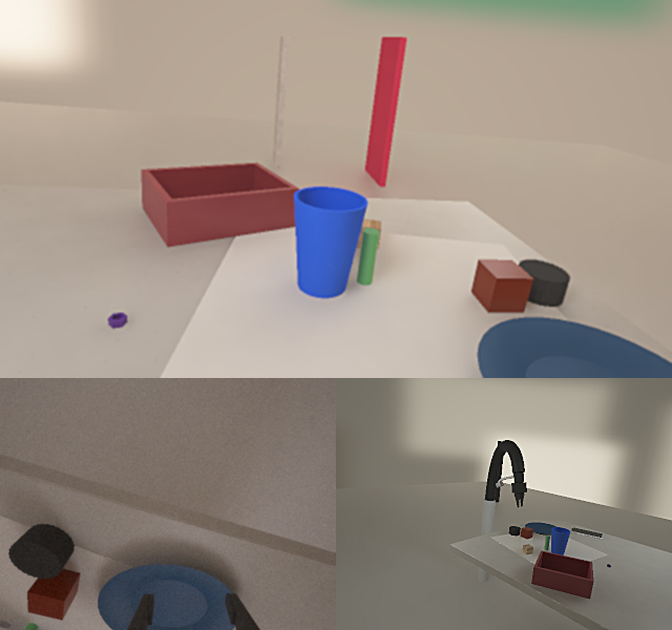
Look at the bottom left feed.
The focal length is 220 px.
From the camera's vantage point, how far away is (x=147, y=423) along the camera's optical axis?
76.5 cm

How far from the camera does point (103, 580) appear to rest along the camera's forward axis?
0.927 feet

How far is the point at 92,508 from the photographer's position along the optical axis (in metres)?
0.228

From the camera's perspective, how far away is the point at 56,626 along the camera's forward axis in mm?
349

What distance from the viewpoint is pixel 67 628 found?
0.350m

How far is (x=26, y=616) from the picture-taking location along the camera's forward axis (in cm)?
34.1

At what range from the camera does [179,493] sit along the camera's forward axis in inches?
35.06

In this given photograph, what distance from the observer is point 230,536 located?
0.230 m

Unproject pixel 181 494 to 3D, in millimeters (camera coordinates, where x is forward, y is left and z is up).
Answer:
(894, -57, 37)

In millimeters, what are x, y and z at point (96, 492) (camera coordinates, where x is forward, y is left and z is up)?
(226, 72, 12)

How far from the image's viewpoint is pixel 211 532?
22.9 centimetres
